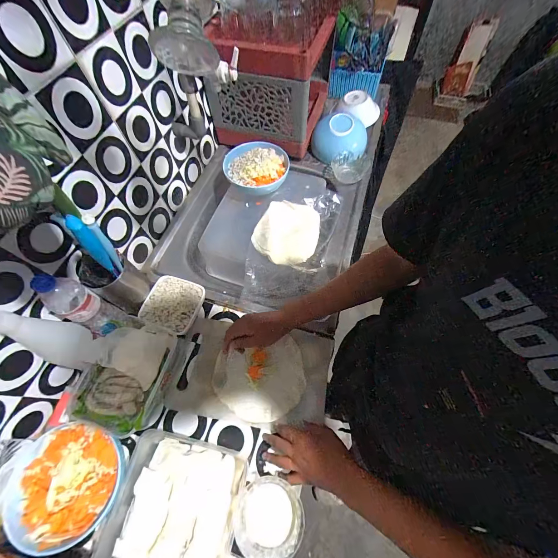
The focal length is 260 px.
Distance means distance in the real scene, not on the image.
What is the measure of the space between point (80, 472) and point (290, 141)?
3.020ft

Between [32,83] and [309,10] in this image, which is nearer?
[32,83]

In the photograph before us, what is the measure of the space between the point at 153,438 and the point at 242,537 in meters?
0.23

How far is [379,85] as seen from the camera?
3.182 feet

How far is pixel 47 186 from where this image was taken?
0.852 feet

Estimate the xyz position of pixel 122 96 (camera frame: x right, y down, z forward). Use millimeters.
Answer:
(-305, -354, 512)

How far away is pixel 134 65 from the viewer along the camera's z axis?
517 millimetres

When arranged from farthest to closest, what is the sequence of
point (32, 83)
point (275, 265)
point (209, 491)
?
1. point (275, 265)
2. point (209, 491)
3. point (32, 83)

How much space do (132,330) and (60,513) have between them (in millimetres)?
305

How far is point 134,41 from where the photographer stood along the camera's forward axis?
0.49 metres

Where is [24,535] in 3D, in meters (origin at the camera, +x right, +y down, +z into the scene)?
(-0.392, 0.395, 0.405)

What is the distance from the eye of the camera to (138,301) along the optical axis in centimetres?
59.7

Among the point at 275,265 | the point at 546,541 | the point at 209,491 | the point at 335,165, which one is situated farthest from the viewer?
the point at 335,165

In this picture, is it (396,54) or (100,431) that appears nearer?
(100,431)

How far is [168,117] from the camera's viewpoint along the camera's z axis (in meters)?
0.65

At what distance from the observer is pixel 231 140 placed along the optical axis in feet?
2.90

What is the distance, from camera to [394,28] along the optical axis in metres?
0.90

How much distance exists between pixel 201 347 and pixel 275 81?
69.1 cm

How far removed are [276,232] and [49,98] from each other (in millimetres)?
467

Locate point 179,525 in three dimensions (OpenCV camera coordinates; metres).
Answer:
(-0.161, 0.399, 0.426)

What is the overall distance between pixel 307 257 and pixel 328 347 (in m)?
0.22

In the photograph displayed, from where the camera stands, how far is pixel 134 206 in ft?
2.02

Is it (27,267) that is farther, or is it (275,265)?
(275,265)
